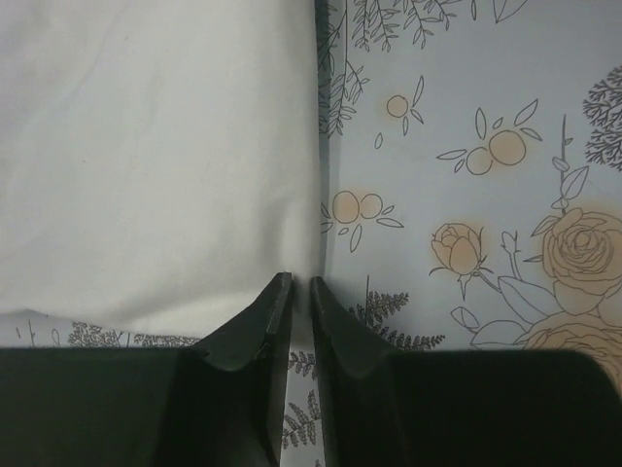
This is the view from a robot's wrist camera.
Check whether the distance from the camera to the point at (245, 94) exceeds 10 centimetres. Return a boolean.
True
Check whether the distance from the camera to the point at (288, 262) exceeds 37 centimetres. Return a boolean.
False
Check whether the distance from the camera to the point at (285, 128) exceeds 8 centimetres. Return a boolean.
True
Check whether the distance from the camera to the point at (275, 57) exceeds 7 centimetres. Return a boolean.
True
